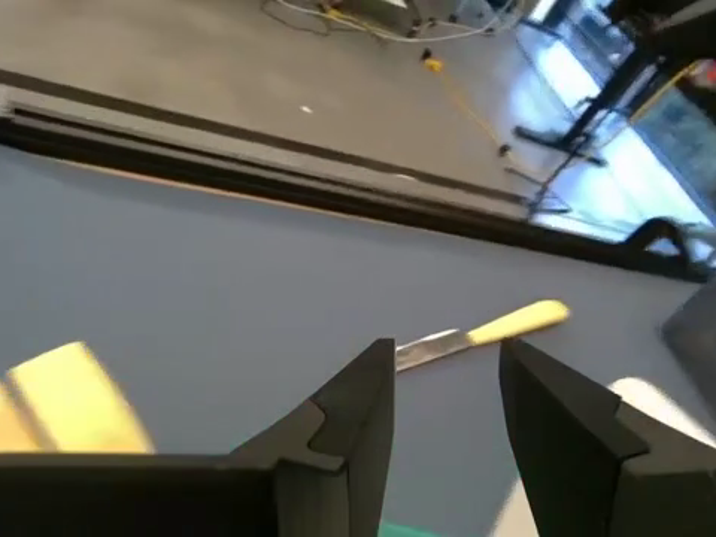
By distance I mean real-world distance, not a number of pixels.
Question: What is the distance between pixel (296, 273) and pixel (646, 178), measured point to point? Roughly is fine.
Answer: 3.46 m or so.

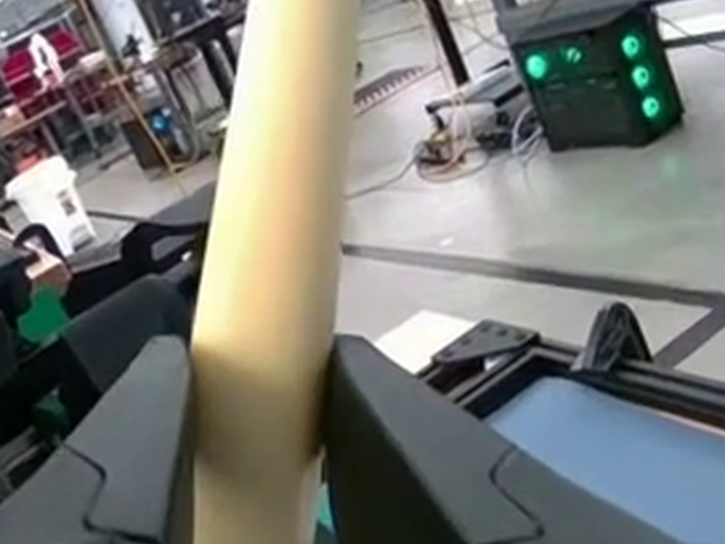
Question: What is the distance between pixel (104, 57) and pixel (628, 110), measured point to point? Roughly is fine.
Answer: 3.21 m or so.

